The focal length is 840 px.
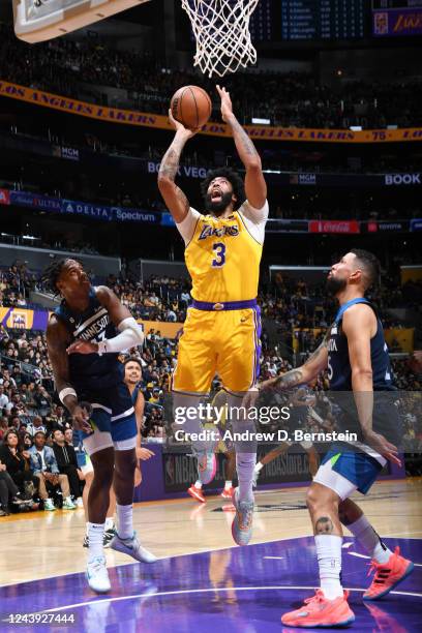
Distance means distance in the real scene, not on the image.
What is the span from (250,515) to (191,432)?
814 millimetres

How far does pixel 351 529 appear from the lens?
5945 millimetres

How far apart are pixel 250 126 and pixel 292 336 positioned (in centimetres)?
1111

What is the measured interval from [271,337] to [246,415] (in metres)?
23.8

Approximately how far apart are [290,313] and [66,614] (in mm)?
27649

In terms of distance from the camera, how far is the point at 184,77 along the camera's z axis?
37438 mm

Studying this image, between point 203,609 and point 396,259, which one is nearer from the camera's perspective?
point 203,609

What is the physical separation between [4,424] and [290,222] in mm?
25754

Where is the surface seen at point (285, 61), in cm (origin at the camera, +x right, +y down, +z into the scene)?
(379, -1289, 4262)

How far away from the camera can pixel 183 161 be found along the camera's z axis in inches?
1375

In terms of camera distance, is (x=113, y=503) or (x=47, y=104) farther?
(x=47, y=104)

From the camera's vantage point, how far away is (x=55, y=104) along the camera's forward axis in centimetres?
3094

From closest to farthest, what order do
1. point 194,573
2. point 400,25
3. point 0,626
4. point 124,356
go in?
point 0,626
point 194,573
point 124,356
point 400,25

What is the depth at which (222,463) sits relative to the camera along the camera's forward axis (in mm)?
15844

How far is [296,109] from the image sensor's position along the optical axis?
38906 millimetres

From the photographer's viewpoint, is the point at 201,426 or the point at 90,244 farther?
the point at 90,244

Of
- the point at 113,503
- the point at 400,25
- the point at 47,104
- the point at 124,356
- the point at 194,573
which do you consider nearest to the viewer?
the point at 194,573

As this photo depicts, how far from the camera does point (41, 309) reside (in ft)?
77.5

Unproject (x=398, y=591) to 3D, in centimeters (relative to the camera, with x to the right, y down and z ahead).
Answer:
(134, 196, 601)

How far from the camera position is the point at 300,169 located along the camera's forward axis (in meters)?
38.4

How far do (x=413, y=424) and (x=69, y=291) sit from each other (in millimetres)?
15809

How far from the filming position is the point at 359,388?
5.04m

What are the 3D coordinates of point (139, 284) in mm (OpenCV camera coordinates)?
(-2519, -1105, 29531)
